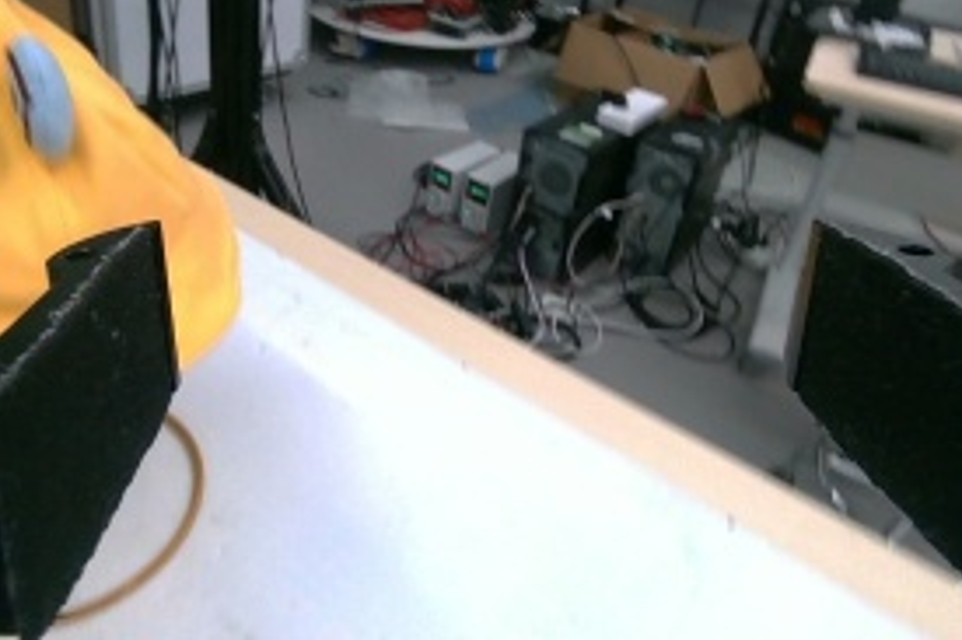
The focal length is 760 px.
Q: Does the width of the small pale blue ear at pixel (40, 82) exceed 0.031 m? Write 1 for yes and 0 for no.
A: 0
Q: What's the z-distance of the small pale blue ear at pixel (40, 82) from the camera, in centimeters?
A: 25.1 cm
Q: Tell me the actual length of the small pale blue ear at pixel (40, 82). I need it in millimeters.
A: 41 mm
